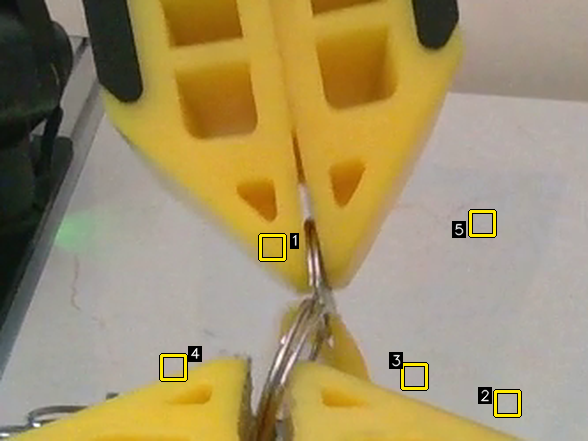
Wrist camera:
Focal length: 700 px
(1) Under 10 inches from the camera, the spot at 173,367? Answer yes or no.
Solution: no
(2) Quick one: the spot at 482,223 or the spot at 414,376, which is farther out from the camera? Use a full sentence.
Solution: Between the spot at 414,376 and the spot at 482,223, the more distant from the lens is the spot at 482,223.
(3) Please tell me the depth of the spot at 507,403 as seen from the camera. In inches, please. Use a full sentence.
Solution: Relative to the camera, the spot at 507,403 sits at a depth of 13.8 inches.
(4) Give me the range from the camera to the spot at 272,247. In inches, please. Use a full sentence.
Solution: Looking through the camera, the spot at 272,247 is about 3.7 inches away.
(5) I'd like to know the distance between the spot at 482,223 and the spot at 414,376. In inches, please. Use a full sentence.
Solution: From the spot at 482,223 to the spot at 414,376 it is 6.1 inches.
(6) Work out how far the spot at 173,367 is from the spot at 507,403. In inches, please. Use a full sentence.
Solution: Measured point to point, the spot at 173,367 and the spot at 507,403 are 6.4 inches apart.
